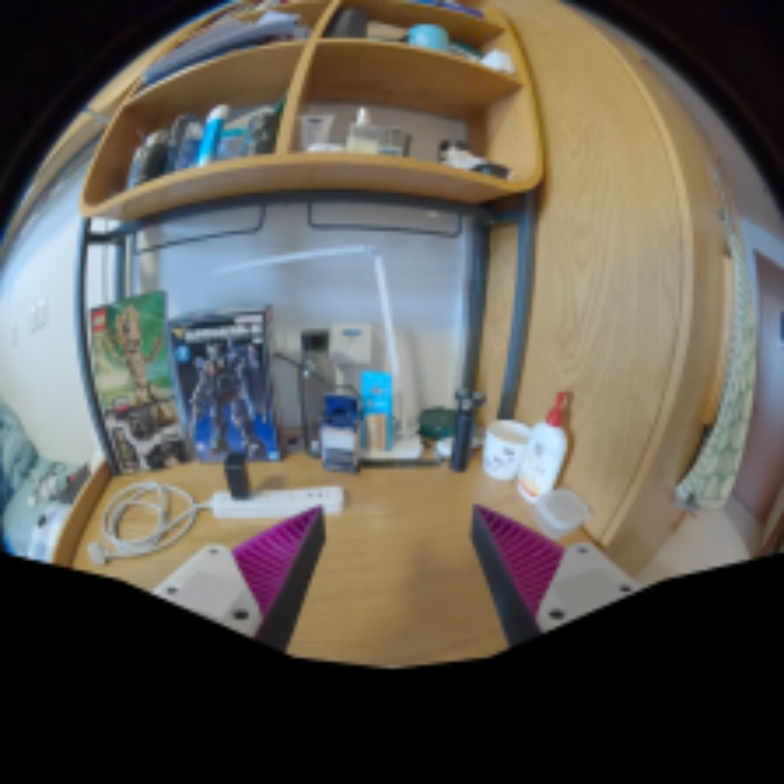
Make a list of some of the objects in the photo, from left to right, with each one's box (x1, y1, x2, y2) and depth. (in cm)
- blue robot model box: [168, 304, 280, 462]; 47.7 cm
- white power strip: [210, 486, 343, 518]; 43.7 cm
- white desk lamp: [214, 245, 420, 458]; 62.9 cm
- black power adapter: [224, 452, 248, 500]; 41.2 cm
- clear plastic container: [378, 126, 410, 158]; 44.1 cm
- white paper cup: [483, 420, 528, 480]; 52.1 cm
- white bottle with red pump: [518, 392, 567, 504]; 45.3 cm
- clear plastic container: [536, 490, 588, 539]; 40.3 cm

